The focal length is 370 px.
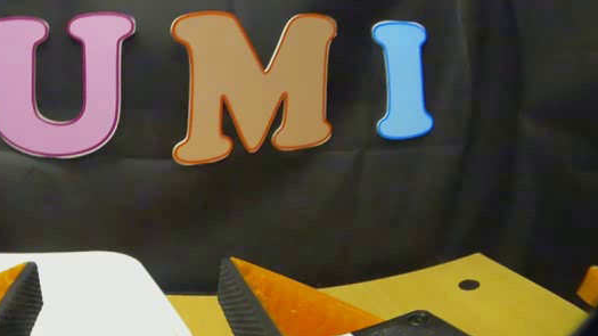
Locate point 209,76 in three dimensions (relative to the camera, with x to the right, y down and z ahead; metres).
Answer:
(-0.150, -0.176, 0.582)

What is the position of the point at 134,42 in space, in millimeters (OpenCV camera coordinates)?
(-270, -241, 527)

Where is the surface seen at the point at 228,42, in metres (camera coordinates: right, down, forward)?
(-0.112, -0.241, 0.573)

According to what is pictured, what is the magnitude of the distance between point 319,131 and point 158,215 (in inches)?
14.12

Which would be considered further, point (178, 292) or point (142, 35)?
point (178, 292)

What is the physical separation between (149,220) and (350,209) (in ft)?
1.380

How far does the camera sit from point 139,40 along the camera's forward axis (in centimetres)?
52.9

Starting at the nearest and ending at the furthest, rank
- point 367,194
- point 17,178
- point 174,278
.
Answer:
1. point 17,178
2. point 174,278
3. point 367,194

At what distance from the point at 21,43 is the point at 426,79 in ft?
2.767

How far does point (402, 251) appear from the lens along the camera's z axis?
879 mm

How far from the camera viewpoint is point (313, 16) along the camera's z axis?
63.4 cm

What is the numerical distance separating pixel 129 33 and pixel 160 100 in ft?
0.479

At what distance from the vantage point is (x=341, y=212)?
0.790 m

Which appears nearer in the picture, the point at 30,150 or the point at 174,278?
the point at 30,150

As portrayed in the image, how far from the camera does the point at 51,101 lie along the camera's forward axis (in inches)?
20.03

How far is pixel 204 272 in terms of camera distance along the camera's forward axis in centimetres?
71.9

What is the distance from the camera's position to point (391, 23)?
2.314 ft

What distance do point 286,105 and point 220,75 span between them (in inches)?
5.62

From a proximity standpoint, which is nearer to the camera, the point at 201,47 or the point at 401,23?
the point at 201,47

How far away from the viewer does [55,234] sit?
57.4 cm

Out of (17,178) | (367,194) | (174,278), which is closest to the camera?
(17,178)

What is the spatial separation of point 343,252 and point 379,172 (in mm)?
214

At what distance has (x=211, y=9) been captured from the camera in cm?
56.6
